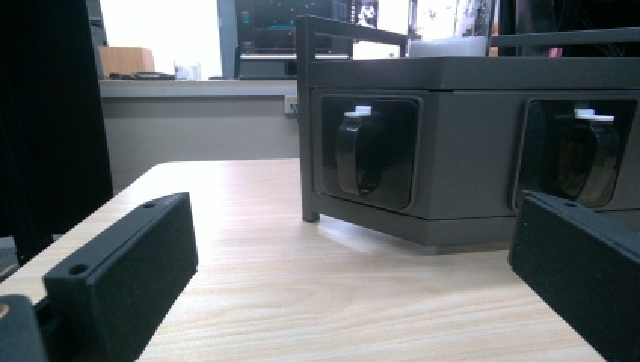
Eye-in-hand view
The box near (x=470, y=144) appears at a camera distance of 0.184m.
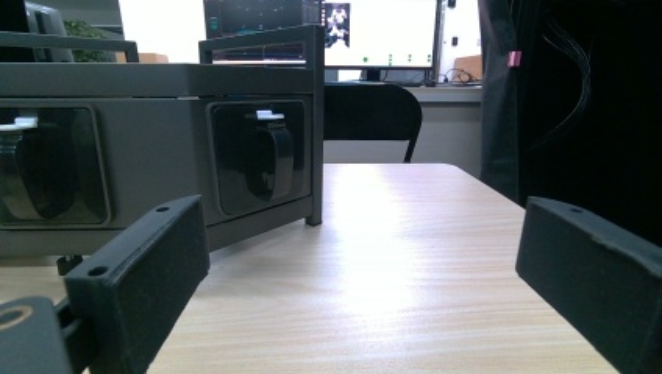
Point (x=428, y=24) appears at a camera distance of 1.758m.
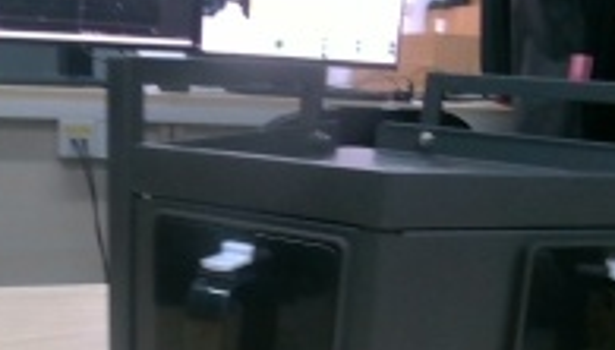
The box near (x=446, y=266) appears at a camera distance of 0.218m.
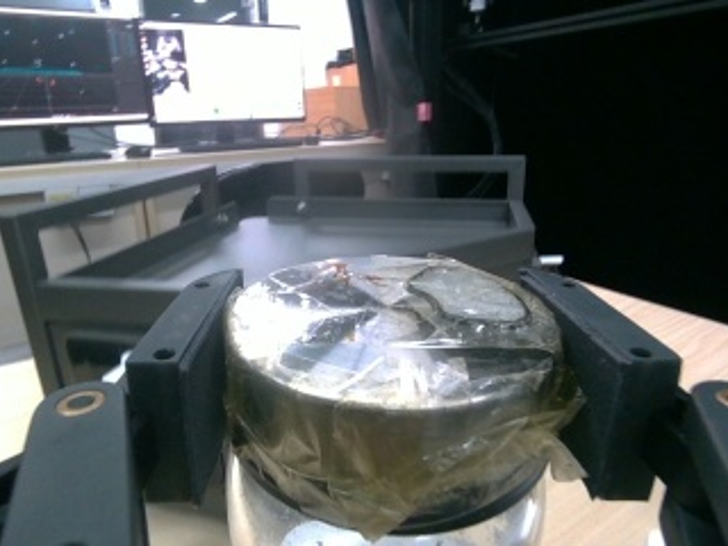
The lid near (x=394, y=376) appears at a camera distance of 0.073m.
